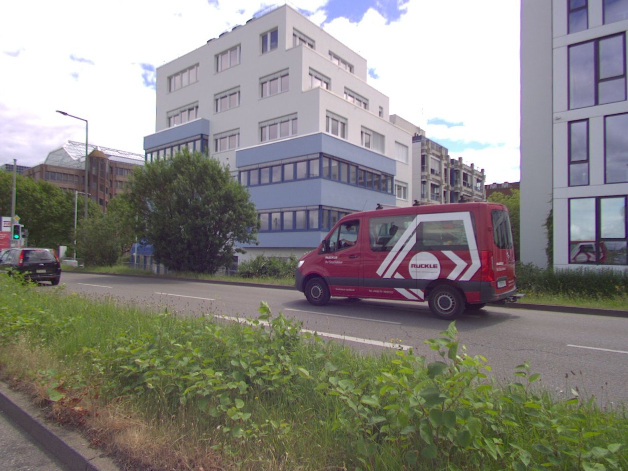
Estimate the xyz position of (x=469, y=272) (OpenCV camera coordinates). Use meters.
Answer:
(2.99, 0.70, 8.19)

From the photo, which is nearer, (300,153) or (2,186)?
(300,153)

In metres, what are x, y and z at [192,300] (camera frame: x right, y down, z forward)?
(-3.46, 1.78, 11.58)

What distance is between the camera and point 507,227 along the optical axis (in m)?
8.01

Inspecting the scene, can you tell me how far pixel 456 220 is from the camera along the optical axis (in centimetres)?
842

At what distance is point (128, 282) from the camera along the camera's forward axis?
17.9 metres

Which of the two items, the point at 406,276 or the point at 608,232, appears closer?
the point at 406,276

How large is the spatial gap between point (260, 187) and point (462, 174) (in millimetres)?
45895

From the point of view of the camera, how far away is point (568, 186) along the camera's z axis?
65.5 feet

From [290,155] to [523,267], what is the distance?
24.9 meters

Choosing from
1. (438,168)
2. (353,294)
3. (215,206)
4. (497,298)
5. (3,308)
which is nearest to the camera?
(3,308)

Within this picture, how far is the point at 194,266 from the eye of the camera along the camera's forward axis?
65.4 feet

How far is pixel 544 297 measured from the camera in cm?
745

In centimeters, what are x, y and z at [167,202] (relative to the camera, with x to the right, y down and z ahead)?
(-685, -150, 1902)

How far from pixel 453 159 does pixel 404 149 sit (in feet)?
95.3

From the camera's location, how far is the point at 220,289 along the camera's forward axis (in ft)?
48.2

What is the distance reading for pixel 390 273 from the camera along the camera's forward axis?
9155 mm

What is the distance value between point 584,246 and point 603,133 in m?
4.93

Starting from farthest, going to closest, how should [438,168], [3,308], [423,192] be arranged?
[438,168], [423,192], [3,308]

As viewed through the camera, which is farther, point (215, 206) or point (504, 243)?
point (215, 206)

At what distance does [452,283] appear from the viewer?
8337 millimetres

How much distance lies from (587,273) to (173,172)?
1914cm

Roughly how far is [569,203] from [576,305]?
487 inches
